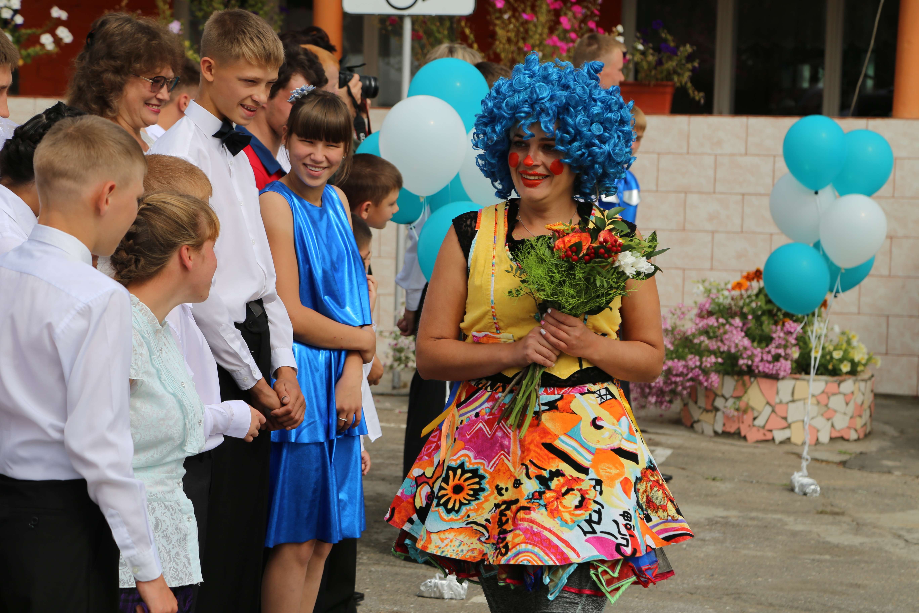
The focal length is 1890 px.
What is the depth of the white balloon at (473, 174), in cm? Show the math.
Endpoints: (467, 134), (495, 204)
Actual size ≈ 34.5 cm
Size in pixels = √((495 − 467)² + (204 − 134)²) = 75 px
Depth = focal length × actual size ÷ size in pixels = 1890 × 34.5 ÷ 75 = 869.4 cm
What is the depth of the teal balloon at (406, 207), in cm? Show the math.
Endpoints: (408, 190), (398, 223)
Actual size ≈ 16.8 cm
Size in pixels = √((408 − 398)² + (223 − 190)²) = 34 px
Depth = focal length × actual size ÷ size in pixels = 1890 × 16.8 ÷ 34 = 933.9 cm
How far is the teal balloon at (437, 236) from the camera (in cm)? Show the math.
Endpoints: (479, 204), (425, 278)
Actual size ≈ 39.1 cm
Size in pixels = √((479 − 425)² + (278 − 204)²) = 92 px
Depth = focal length × actual size ÷ size in pixels = 1890 × 39.1 ÷ 92 = 803.2 cm
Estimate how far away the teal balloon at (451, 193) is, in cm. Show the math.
Endpoints: (428, 203), (463, 186)
Actual size ≈ 19.0 cm
Size in pixels = √((463 − 428)² + (203 − 186)²) = 39 px
Depth = focal length × actual size ÷ size in pixels = 1890 × 19.0 ÷ 39 = 920.8 cm
